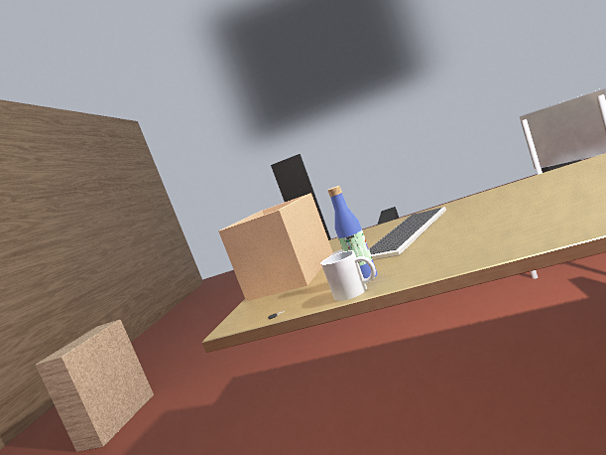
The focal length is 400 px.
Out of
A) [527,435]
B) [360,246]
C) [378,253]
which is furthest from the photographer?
[527,435]

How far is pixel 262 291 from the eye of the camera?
45.42 inches

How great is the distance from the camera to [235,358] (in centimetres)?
266.5

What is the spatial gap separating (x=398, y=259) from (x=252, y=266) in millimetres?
403

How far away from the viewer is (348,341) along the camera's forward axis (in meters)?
2.297

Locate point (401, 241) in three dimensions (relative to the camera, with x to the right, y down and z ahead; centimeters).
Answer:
(27.4, 4.1, 112.9)

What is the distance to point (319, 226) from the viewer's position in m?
1.339

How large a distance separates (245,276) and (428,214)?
0.650m

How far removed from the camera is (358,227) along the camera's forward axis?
3.111 feet

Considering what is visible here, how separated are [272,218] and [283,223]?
0.033 meters

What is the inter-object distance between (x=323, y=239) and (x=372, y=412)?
2.500 feet

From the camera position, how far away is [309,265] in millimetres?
1162

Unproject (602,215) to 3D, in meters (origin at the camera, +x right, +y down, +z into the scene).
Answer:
(0.603, -0.025, 0.817)

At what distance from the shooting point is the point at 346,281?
86.9cm

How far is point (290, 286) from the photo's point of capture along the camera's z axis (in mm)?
1123

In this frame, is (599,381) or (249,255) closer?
(249,255)

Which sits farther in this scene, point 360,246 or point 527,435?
point 527,435

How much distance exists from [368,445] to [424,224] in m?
0.808

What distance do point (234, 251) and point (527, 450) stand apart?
3.343 feet

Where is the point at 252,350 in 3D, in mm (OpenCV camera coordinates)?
(-338, 818, 2695)

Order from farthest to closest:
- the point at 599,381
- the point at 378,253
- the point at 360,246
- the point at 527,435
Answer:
the point at 599,381 → the point at 527,435 → the point at 378,253 → the point at 360,246

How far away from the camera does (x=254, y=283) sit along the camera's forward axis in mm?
1156
